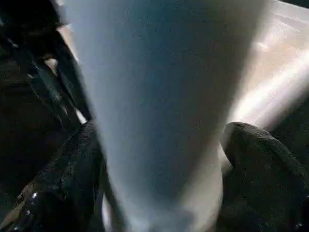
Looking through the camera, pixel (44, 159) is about 16.2 cm away.
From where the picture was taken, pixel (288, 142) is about 18.0 cm away.
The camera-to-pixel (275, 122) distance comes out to 19.5 cm.
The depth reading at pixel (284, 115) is 20.0 cm.
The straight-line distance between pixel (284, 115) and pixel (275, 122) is 1.4 cm.
